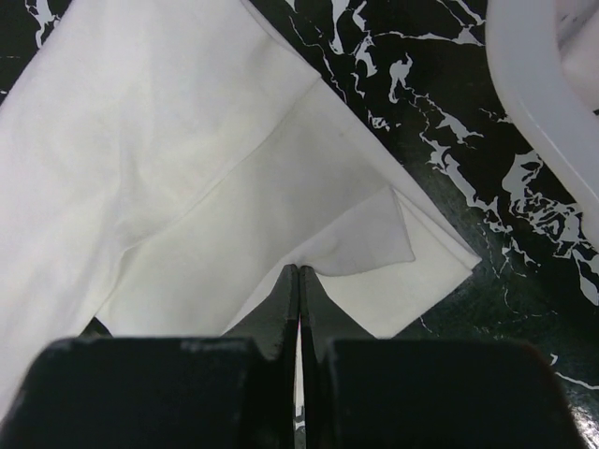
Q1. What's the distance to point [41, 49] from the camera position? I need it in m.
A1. 0.202 m

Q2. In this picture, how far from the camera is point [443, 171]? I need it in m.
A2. 0.185 m

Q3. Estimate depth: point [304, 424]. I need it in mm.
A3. 65 mm

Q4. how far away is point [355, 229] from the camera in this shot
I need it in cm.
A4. 19.3 cm

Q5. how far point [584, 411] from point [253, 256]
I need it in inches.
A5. 7.6 in

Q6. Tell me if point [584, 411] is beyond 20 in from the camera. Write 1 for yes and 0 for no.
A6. 0

